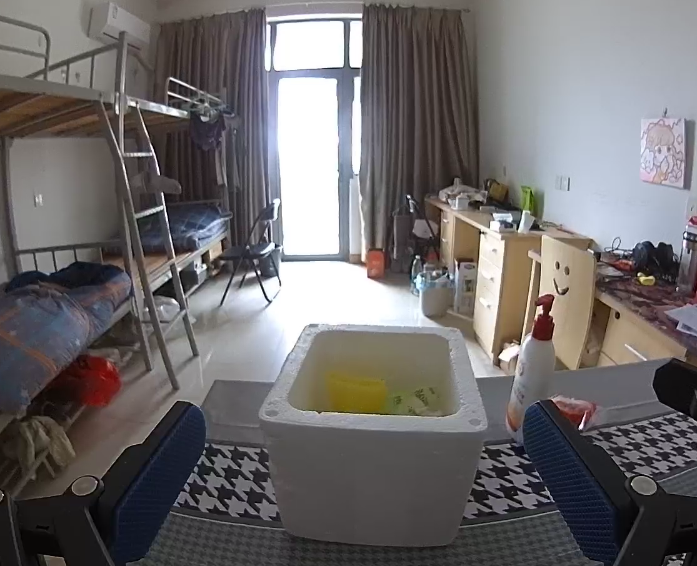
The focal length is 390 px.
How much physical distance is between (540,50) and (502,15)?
822 millimetres

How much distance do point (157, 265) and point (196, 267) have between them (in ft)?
2.494

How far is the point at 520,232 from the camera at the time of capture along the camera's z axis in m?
1.849

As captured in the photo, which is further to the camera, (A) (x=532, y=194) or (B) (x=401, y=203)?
(B) (x=401, y=203)

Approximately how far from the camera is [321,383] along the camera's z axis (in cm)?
40.5

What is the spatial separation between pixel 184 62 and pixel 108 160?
1331 mm

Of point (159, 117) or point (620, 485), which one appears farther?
point (159, 117)

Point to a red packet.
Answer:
[575,409]

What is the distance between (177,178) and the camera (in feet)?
11.931

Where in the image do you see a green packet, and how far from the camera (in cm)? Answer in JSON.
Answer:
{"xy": [416, 402], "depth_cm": 36.8}

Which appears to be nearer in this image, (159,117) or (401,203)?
(159,117)

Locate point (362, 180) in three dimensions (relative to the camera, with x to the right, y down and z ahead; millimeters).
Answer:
(131, -1005, 3702)

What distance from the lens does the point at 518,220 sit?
2.036 m

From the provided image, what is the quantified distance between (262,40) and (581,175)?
10.403ft

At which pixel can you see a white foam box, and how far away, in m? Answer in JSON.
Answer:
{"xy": [372, 468], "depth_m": 0.272}

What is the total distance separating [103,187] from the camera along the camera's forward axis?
284.3cm

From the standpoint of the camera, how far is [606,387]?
538 mm

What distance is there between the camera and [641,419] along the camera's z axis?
44.0 centimetres

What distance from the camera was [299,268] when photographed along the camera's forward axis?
3807 millimetres

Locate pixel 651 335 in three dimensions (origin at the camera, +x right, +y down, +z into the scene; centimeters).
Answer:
(78.6, 13.2, 76.9)
